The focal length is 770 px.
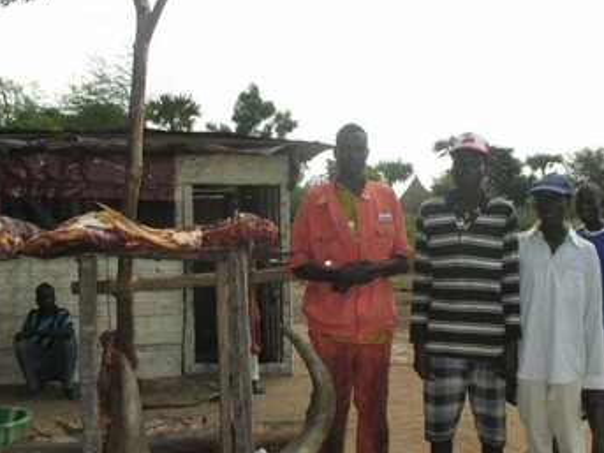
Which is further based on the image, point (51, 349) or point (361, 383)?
point (51, 349)

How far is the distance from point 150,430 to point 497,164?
32069mm

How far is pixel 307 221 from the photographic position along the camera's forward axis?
4.35 meters

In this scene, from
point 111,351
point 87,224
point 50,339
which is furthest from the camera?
point 50,339

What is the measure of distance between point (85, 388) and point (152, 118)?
21418mm

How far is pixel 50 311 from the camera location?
26.8ft

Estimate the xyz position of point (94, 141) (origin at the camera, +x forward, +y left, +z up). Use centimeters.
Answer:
(812, 220, 89)

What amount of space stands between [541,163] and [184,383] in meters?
31.4

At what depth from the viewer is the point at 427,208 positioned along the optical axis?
14.1 feet

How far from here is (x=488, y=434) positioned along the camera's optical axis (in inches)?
164

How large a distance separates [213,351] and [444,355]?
7.66 m

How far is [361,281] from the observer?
4092 millimetres

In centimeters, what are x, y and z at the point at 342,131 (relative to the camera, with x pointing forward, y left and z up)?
(427, -22, 52)

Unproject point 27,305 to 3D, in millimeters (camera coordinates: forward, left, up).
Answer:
(8496, 3079, -889)

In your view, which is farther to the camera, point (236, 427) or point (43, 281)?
point (43, 281)

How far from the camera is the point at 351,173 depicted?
4.27 m

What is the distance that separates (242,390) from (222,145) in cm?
466

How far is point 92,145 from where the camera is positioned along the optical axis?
8175 millimetres

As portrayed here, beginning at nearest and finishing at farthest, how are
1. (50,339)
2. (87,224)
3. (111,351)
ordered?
(87,224) < (111,351) < (50,339)

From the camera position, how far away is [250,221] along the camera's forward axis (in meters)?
4.29

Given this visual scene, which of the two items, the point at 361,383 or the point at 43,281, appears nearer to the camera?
the point at 361,383

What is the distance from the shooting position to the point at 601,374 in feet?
13.2

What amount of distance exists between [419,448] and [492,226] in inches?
115
